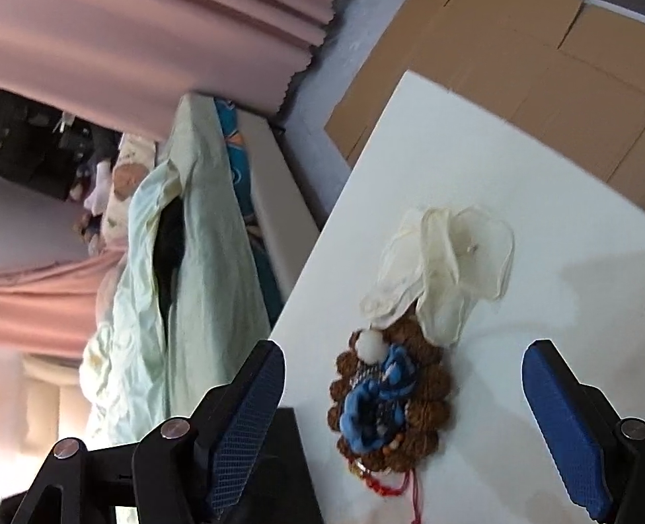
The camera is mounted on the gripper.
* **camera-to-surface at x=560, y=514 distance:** 0.13 metres
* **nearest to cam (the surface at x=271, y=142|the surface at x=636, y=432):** The surface at x=636, y=432
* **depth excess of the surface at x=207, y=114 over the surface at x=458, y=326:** 1.10 metres
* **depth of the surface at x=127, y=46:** 1.23 metres
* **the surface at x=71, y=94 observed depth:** 1.29 metres
